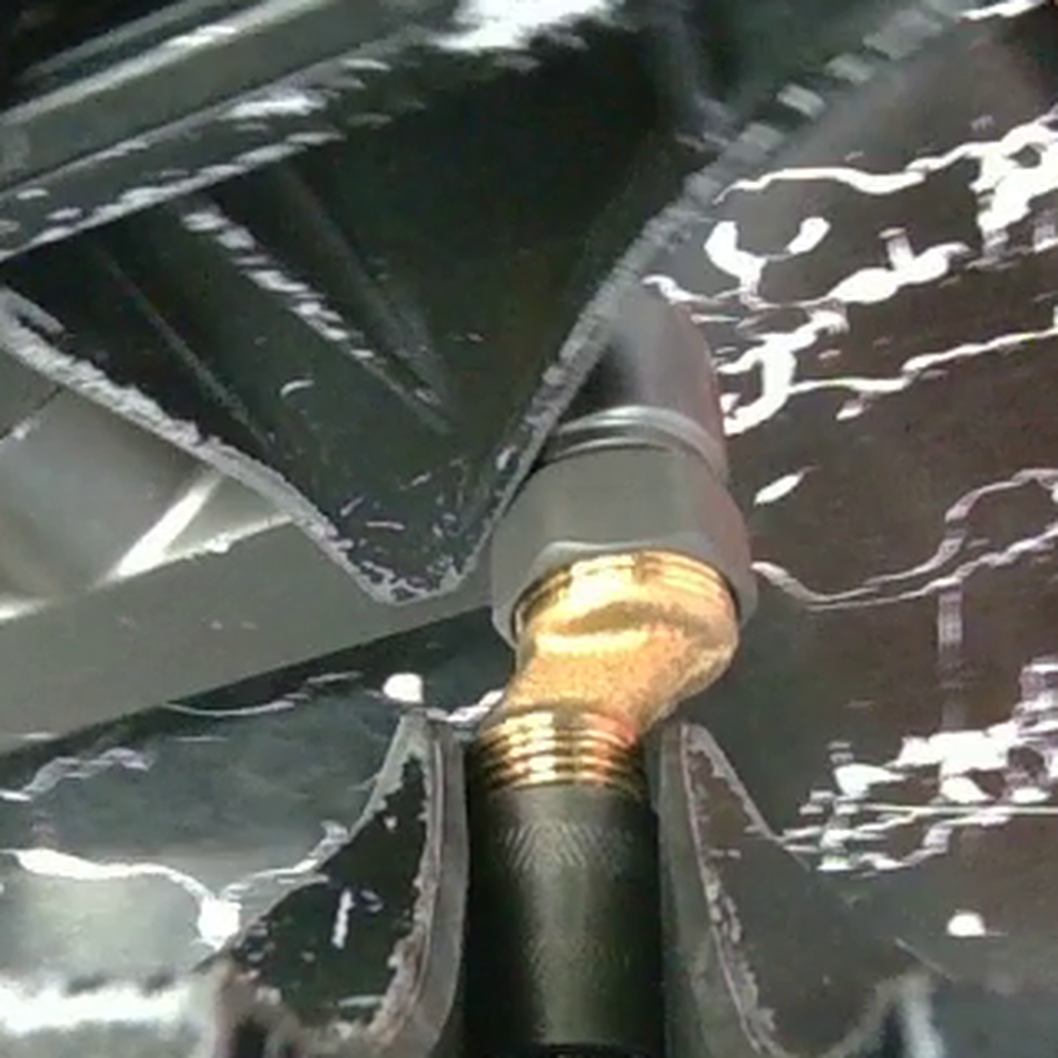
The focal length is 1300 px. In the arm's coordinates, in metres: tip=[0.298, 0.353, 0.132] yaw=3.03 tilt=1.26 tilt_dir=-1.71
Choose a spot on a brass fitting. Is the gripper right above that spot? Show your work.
Brass fitting: pixel (626, 633)
Spot straight below the gripper: (582, 748)
Error right in the image ≈ 0.004 m
Error up in the image ≈ 0.010 m
Image right, in the arm's axes = (cos(yaw), sin(yaw)) = (cos(3.03), sin(3.03)) = (-0.994, 0.111)
Image up, in the arm's axes = (-sin(yaw), cos(yaw)) = (-0.111, -0.994)
Move = error right * image right + error up * image up = 0.004 * (-0.994, 0.111) + 0.010 * (-0.111, -0.994) = (-0.005, -0.009) m
New position = tip + move = (0.298, 0.353) + (-0.005, -0.009) = (0.293, 0.344) m
Distance to move = sqrt((-0.005)^2 + (-0.009)^2) = 0.010 m
Lined up (within 0.02 m)? 0.010 < 0.02, so yes
